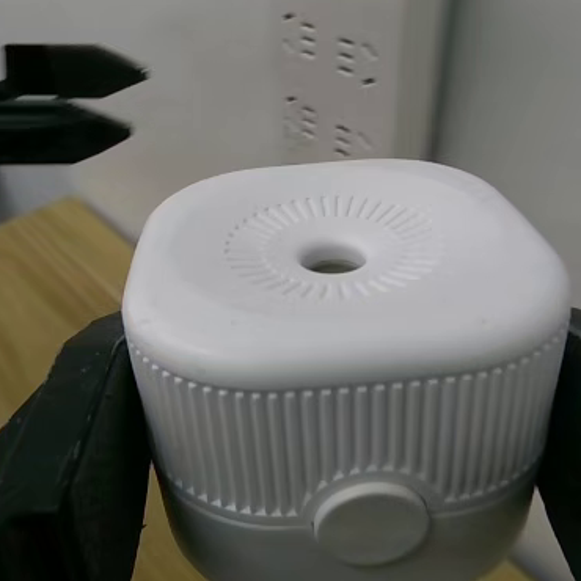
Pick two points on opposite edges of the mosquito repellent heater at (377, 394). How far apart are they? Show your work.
True size ≈ 4.9 cm
Endpoints: (140, 394), (553, 394)
Size in the image = 553 − 140 = 413 px
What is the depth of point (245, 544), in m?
0.07
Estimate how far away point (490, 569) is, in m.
0.08
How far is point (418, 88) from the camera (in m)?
0.22
